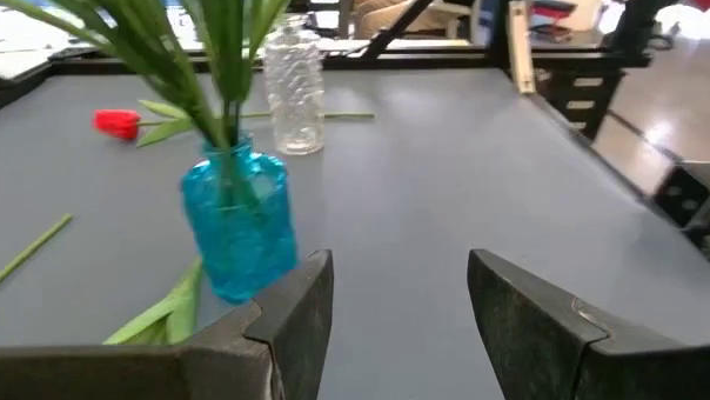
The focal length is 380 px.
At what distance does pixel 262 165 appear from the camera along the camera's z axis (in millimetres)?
230

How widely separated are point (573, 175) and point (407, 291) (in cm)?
23.5

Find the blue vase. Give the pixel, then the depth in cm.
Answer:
(241, 224), 22.6 cm

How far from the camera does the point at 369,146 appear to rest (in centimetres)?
42.9

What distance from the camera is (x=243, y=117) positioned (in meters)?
0.491

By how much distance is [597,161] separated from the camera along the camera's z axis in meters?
0.402

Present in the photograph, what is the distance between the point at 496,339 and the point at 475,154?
1.156ft

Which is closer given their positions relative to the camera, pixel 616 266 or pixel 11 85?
pixel 616 266

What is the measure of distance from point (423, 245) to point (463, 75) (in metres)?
0.409

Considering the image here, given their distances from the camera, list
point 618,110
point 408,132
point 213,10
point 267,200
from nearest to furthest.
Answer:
point 213,10 < point 267,200 < point 408,132 < point 618,110

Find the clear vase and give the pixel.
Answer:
(297, 86)

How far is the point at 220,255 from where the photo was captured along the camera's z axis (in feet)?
0.784

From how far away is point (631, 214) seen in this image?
330mm

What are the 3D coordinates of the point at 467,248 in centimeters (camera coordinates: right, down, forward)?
(9.0, 3.9, 30.0)

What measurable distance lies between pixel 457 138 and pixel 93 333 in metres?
0.383

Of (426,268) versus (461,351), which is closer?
(461,351)

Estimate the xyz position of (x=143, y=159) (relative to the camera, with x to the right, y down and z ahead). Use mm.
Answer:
(-223, -43, 408)

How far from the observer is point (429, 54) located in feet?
2.107

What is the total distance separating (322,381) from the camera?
8.45 inches
